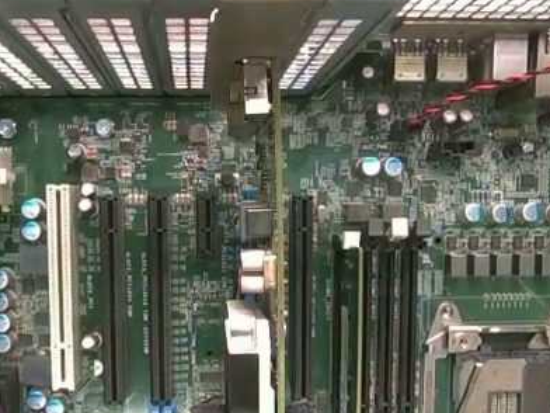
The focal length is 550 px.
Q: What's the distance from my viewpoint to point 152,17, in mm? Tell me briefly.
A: Maybe 143 millimetres.
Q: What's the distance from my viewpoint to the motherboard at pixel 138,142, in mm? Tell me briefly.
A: Maybe 235 millimetres.
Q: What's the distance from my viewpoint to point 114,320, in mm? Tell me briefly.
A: Maybe 232 millimetres.
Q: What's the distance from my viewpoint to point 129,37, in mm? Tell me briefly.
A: Maybe 159 millimetres.
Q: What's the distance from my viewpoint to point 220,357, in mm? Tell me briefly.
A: Maybe 241 millimetres.
